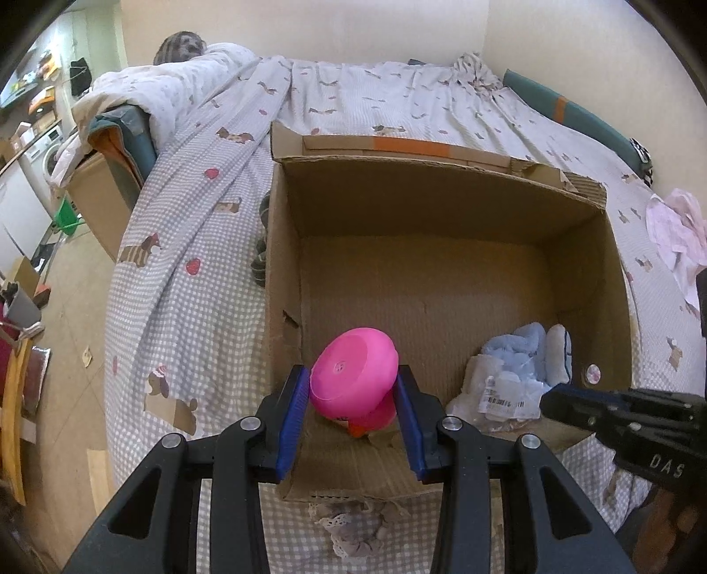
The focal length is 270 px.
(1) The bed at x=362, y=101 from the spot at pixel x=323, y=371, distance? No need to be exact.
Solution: ~77 centimeters
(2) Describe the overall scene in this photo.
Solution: A gripper with black arms and blue-tipped jaws is holding a bright pink rounded object over an open box on a bed. The box also contains a clear plastic package and something soft and pale blue. On the left, a cluttered area with a tan floor and a green item can be seen beyond the bed.
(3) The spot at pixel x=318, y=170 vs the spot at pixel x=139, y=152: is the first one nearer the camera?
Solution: yes
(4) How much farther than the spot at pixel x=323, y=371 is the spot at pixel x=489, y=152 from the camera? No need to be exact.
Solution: 17 centimeters.
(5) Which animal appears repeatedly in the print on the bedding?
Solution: The bedding is printed with long-bodied brown dogs.
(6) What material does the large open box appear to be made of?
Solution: Corrugated cardboard
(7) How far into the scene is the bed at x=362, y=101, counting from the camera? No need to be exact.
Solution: The camera is 61 centimeters from the bed at x=362, y=101.
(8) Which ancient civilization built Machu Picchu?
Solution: The Inca civilization built Machu Picchu.
